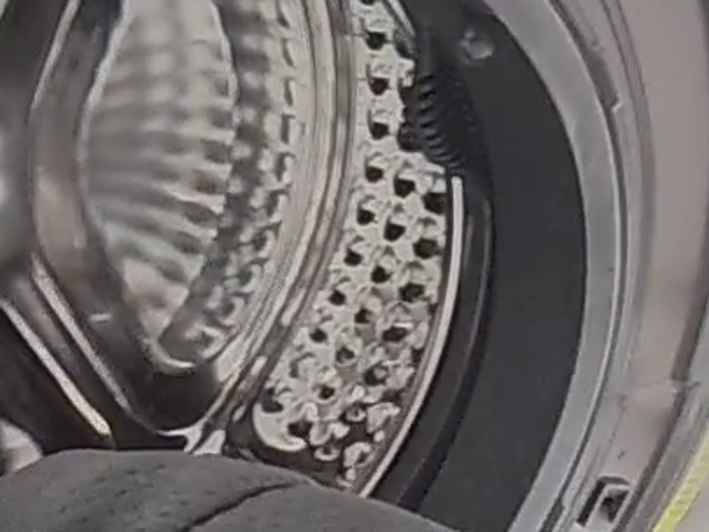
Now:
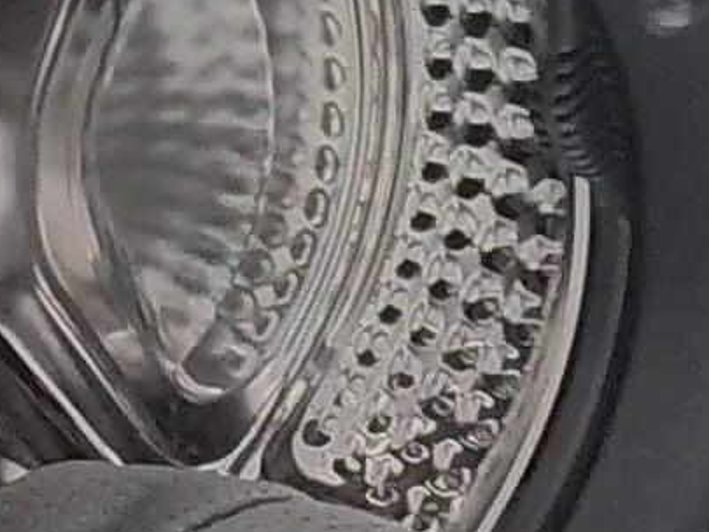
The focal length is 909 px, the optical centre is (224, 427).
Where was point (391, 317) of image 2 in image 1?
[338, 301]
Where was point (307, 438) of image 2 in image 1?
[265, 405]
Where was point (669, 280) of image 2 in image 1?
[518, 254]
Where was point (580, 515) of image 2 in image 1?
[458, 444]
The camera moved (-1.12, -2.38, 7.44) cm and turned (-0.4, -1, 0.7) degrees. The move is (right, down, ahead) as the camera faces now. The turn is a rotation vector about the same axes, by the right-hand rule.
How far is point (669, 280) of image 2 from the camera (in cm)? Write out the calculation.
Match in image 1: (518, 254)
Lens distortion: too large to triangulate
Estimated depth ≈ 21.7 cm
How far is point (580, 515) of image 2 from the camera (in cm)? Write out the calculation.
Match in image 1: (458, 444)
Lens distortion: too large to triangulate
Estimated depth ≈ 26.5 cm
